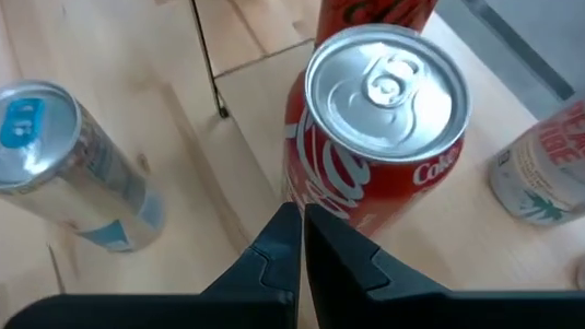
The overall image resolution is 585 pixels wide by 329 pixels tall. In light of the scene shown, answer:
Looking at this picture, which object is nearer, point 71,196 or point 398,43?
point 398,43

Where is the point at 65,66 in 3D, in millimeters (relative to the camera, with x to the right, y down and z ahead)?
(-213, -92, 319)

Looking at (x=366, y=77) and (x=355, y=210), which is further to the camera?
(x=355, y=210)

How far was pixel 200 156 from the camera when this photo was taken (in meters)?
0.288

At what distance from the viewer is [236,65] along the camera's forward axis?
32.8 cm

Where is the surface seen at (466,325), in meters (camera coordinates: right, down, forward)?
(0.017, 0.016, 0.036)

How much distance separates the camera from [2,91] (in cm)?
14.9

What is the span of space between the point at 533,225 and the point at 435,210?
0.199 ft

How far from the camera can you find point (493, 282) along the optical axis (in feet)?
0.704

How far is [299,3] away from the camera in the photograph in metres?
0.365

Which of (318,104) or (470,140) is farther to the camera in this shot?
(470,140)

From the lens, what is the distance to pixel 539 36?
154.7 centimetres

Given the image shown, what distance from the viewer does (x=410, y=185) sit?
12.3 centimetres

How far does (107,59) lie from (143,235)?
0.186m

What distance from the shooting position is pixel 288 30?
0.349 m

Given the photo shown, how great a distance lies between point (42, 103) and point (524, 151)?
0.813 ft

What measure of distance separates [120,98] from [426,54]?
10.76 inches

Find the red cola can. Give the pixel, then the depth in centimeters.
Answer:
(377, 131), 11.0 centimeters
